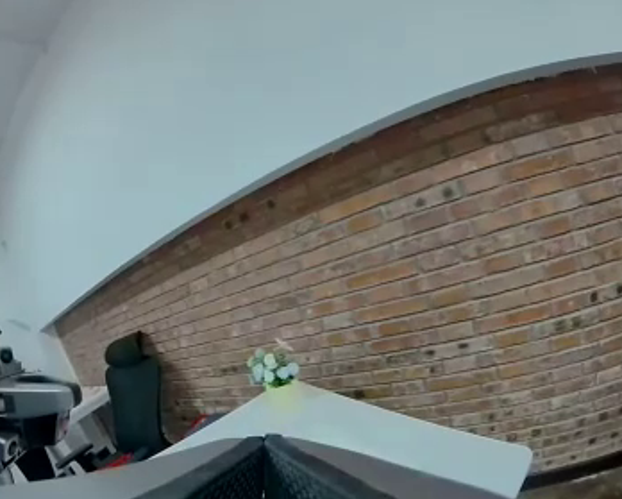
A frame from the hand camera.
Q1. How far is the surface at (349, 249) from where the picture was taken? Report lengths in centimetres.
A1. 89.6 centimetres

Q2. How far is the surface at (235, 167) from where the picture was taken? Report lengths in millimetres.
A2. 835 millimetres

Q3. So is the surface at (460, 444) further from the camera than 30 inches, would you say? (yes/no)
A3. no

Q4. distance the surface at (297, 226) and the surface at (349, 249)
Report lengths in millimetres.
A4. 193 millimetres

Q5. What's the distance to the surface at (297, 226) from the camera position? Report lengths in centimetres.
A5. 94.4 centimetres

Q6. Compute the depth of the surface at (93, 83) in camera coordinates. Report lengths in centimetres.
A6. 98.2 centimetres

